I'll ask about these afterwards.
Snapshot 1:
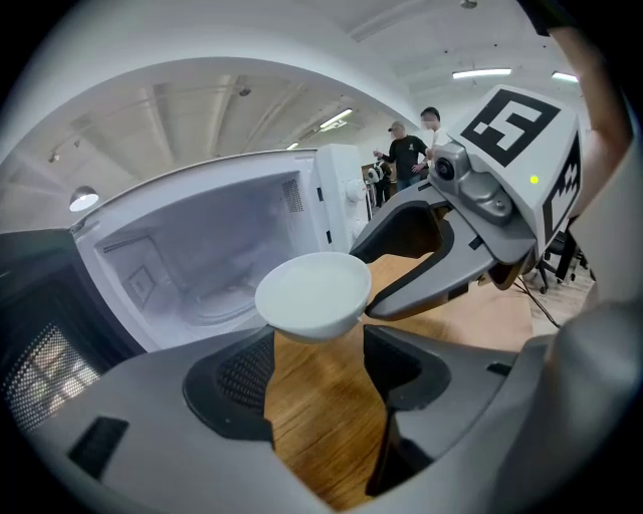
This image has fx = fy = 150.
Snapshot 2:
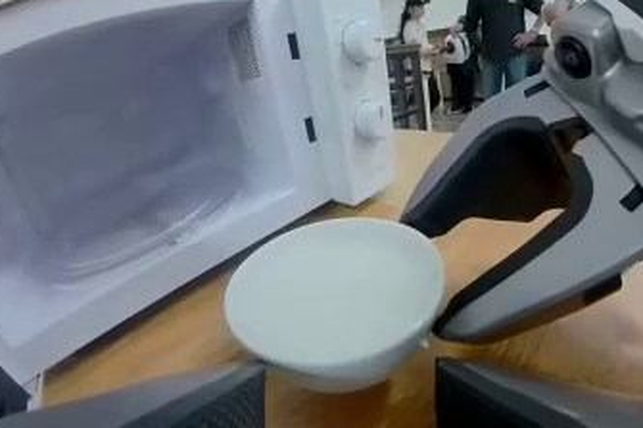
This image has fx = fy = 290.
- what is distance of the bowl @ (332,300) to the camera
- about 105 millimeters
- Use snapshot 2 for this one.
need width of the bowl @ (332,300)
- about 75 millimeters
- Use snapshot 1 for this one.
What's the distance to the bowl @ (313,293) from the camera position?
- about 104 millimeters
